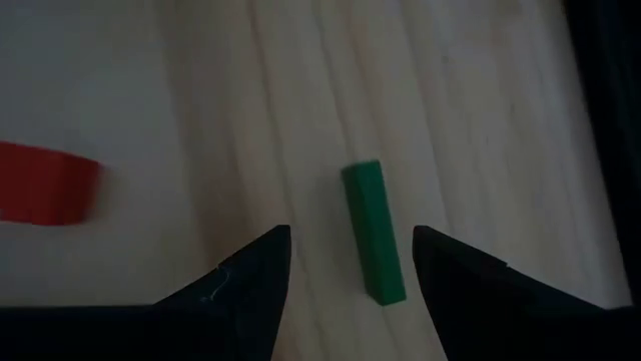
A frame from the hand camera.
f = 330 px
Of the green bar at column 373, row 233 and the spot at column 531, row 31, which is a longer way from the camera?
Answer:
spot at column 531, row 31
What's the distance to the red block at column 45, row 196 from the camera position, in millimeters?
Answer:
128
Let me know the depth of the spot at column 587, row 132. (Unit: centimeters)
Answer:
22.9
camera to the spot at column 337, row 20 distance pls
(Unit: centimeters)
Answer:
19.1
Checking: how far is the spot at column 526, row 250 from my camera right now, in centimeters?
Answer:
20.9
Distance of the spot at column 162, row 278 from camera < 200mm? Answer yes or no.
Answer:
yes
